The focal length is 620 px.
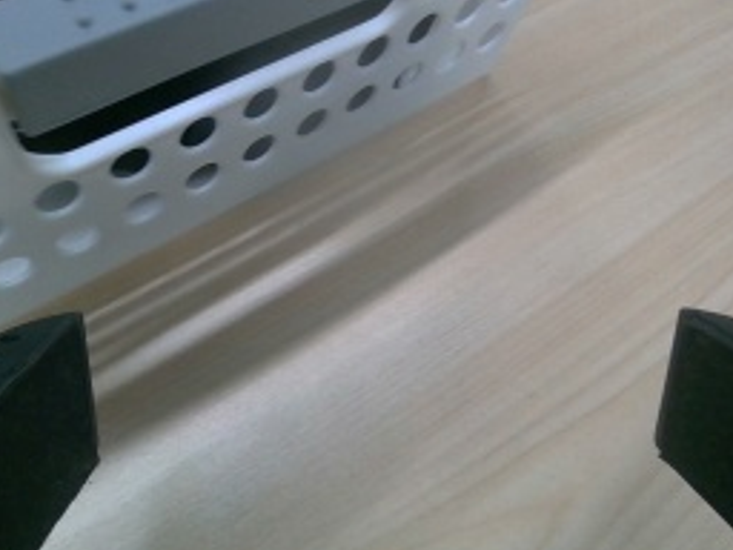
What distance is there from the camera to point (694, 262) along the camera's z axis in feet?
0.593

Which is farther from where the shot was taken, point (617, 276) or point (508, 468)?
point (617, 276)

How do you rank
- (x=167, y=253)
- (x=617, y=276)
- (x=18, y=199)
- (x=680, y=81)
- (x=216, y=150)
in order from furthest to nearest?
1. (x=680, y=81)
2. (x=617, y=276)
3. (x=167, y=253)
4. (x=216, y=150)
5. (x=18, y=199)

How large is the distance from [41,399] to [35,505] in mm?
13

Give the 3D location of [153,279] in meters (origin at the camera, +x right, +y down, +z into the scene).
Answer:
(-0.053, 0.001, 0.150)

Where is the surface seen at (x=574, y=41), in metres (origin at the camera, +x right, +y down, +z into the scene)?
(0.068, -0.077, 0.215)

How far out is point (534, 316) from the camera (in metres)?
0.164

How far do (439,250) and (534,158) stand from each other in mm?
45

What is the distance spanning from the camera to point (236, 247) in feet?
0.517

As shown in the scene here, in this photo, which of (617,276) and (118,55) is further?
(617,276)

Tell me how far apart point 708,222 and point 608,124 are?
41 millimetres

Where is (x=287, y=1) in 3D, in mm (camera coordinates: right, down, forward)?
(-12, -40, 91)

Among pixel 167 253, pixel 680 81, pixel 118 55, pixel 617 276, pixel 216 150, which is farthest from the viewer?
pixel 680 81

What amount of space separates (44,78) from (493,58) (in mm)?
145

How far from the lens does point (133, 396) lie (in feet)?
0.446

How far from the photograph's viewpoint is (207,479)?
13.1cm

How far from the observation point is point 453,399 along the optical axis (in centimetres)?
15.0

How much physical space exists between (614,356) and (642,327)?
0.013 meters

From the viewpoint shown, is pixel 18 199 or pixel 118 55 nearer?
pixel 118 55

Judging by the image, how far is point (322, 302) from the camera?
15.5 cm

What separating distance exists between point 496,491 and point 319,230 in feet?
0.253

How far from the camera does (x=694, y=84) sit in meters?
0.215

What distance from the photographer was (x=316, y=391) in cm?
14.4
